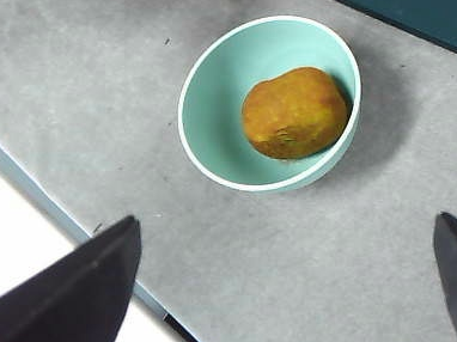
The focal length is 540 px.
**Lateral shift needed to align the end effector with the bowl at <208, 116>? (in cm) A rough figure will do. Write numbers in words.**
Left: five centimetres

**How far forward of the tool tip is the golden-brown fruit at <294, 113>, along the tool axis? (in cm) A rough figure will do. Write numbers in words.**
Twenty-one centimetres

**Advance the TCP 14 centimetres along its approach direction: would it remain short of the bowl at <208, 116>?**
Yes

